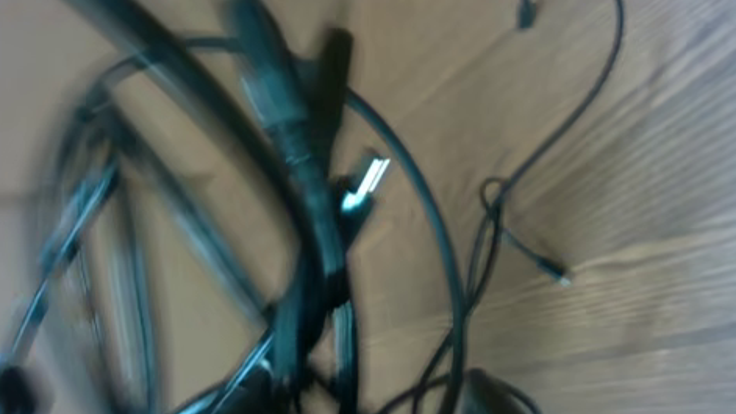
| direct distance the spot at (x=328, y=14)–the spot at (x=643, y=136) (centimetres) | 40 |
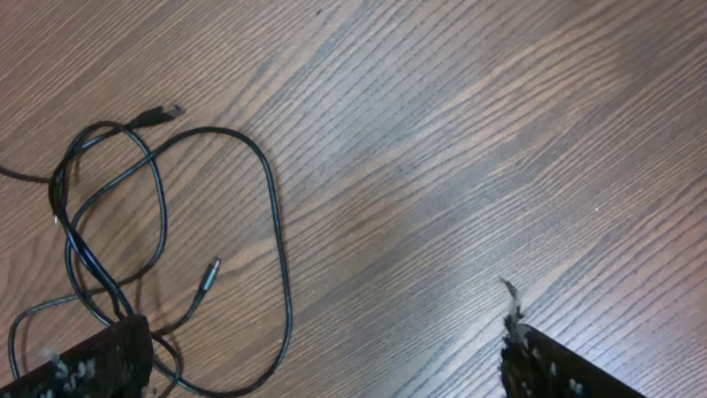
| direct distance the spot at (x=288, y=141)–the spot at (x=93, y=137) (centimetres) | 18 |
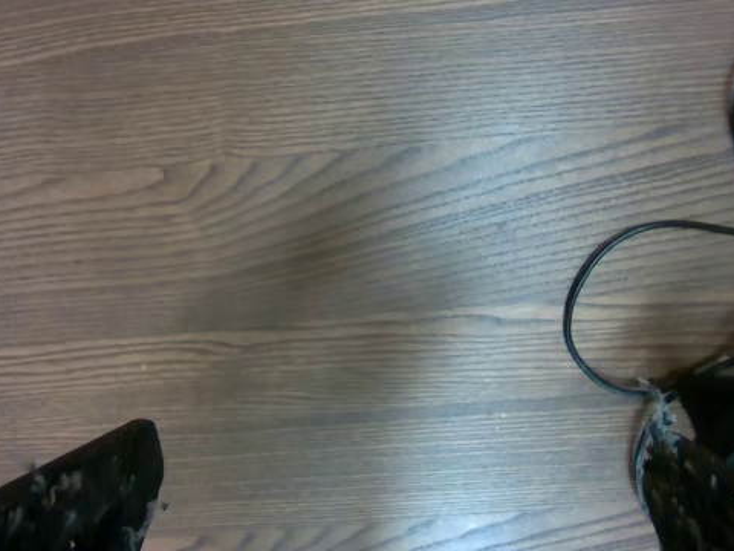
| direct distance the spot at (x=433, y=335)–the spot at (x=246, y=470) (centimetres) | 18 |
